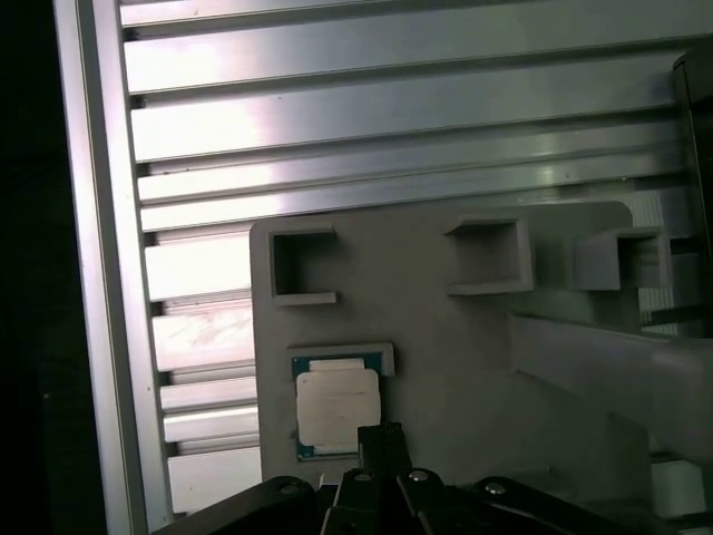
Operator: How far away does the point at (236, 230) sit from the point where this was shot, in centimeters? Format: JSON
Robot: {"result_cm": 25.3}
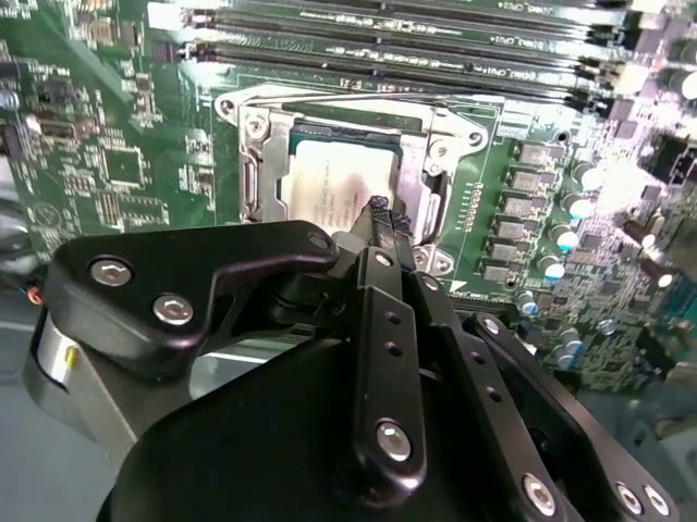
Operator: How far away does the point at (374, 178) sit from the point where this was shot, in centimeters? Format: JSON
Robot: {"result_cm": 16.4}
